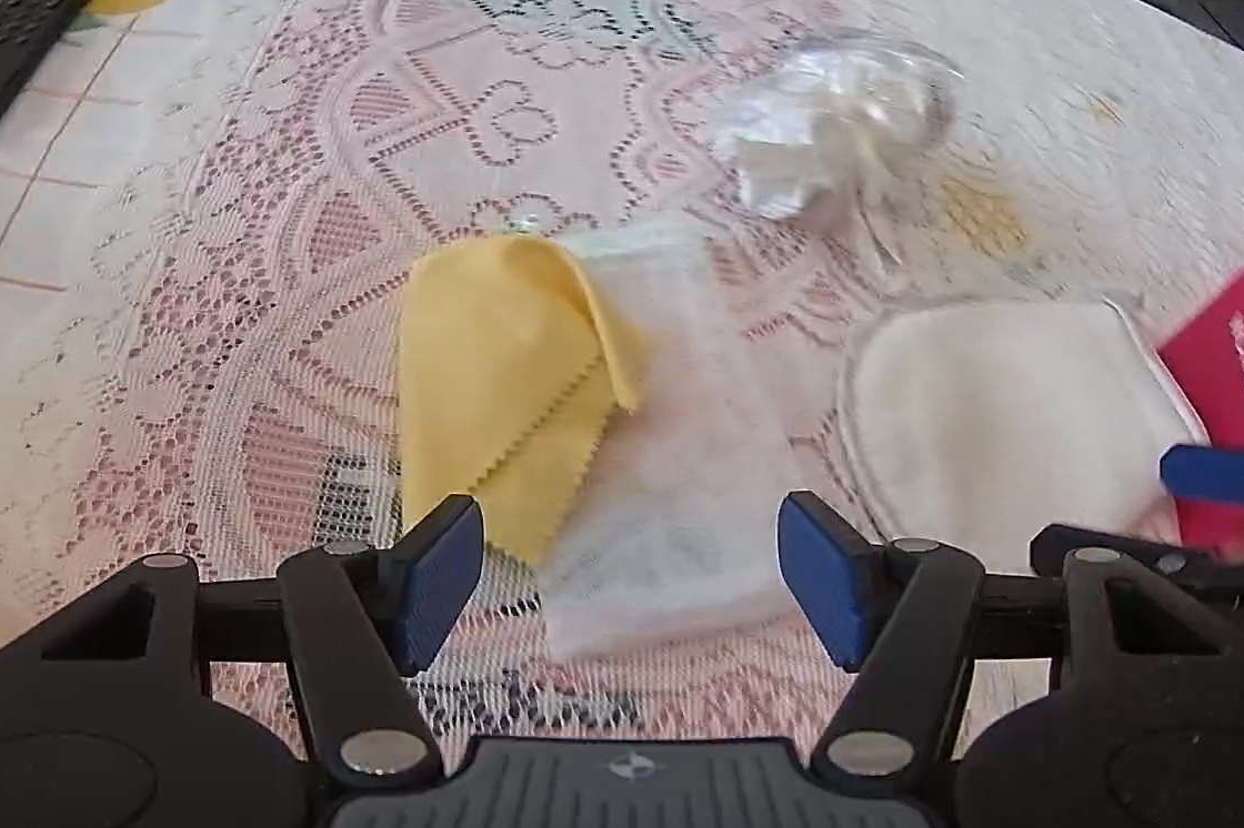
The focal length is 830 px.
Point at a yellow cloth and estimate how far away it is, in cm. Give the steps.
Position in the image: (518, 366)
Edge pixels: (400, 393), (639, 405)
Apparent size = √((639 − 400)² + (405 − 393)²) = 239 px
Actual size ≈ 7.3 cm
Depth = focal length × actual size / apparent size = 830 × 7.3 / 239 = 25.4 cm
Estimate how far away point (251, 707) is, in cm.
18.9
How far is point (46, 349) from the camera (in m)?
0.23
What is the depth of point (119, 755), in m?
0.05
